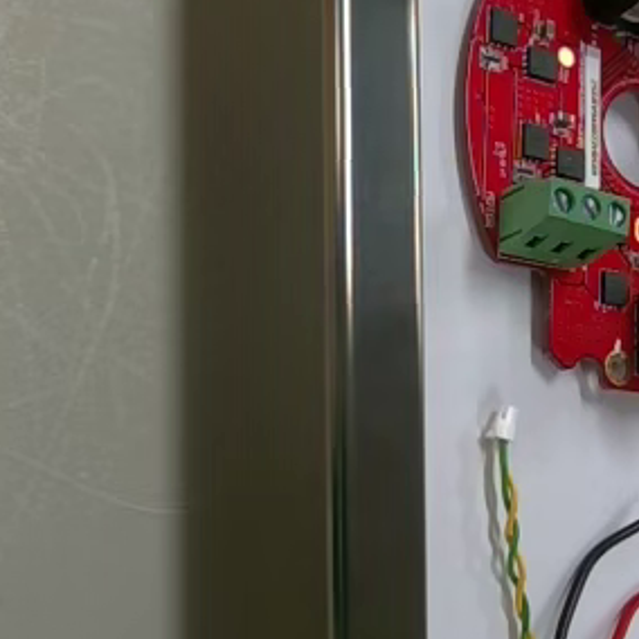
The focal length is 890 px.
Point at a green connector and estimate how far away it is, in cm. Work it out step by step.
Position in the image: (541, 219)
Edges: (500, 223), (628, 223)
Size in pixels = 628 - 500 = 128 px
True size: about 2.1 cm
Distance = focal length * true size / size in pixels = 890 * 2.1 / 128 = 14.6 cm
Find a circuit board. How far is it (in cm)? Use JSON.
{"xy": [523, 104], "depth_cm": 14.7}
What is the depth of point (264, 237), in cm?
12.6
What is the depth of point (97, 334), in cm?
11.1
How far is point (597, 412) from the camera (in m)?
0.16
